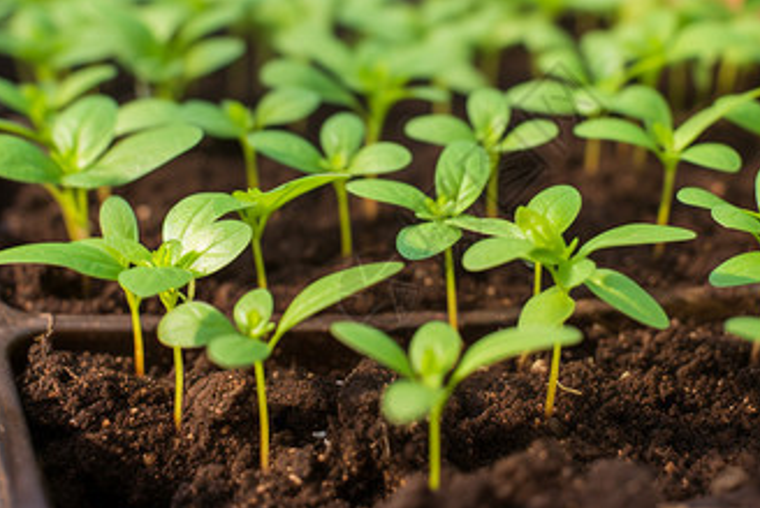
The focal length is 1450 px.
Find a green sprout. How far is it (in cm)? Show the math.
Pixel: (439, 367)
Edge pixels: (383, 395), (580, 335)
Size in pixels = √((580 - 383)² + (395 - 335)²) = 206 px
Physical size ≈ 4.0 cm
Depth = focal length × physical size / size in pixels = 1450 × 4.0 / 206 = 28.2 cm
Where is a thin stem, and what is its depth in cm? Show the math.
Pixel: (262, 414)
Edge pixels: (260, 363), (265, 469)
Size in pixels = √((265 - 260)² + (469 - 363)²) = 106 px
Physical size ≈ 2.2 cm
Depth = focal length × physical size / size in pixels = 1450 × 2.2 / 106 = 30.1 cm
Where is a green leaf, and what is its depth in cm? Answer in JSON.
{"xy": [59, 258], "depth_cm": 30.7}
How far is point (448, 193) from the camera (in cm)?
33.3
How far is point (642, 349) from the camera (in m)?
0.35
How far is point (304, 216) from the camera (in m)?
0.42
